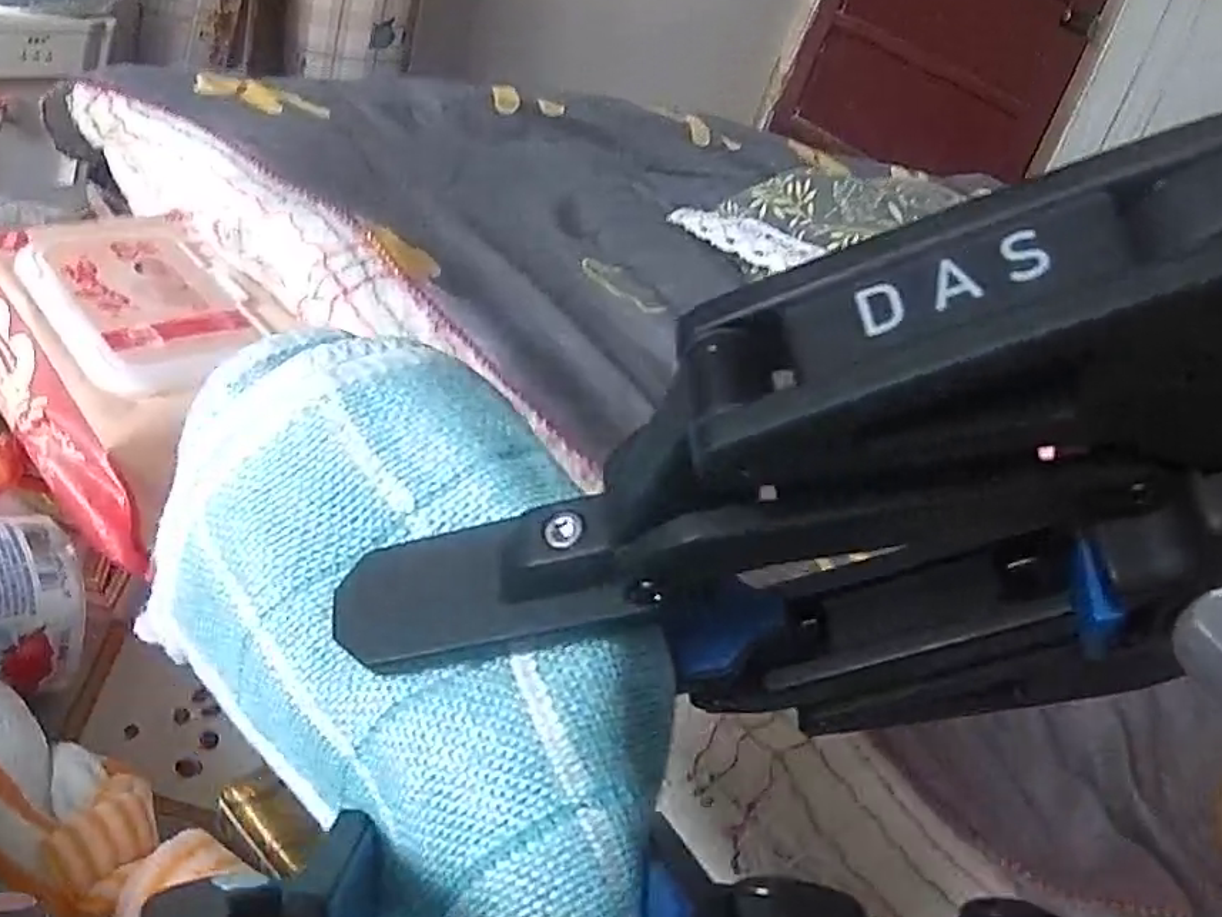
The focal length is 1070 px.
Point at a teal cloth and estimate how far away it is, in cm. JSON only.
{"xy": [508, 782], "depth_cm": 14.1}
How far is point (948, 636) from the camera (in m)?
0.160
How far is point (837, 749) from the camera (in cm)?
29.6
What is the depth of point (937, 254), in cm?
9.9
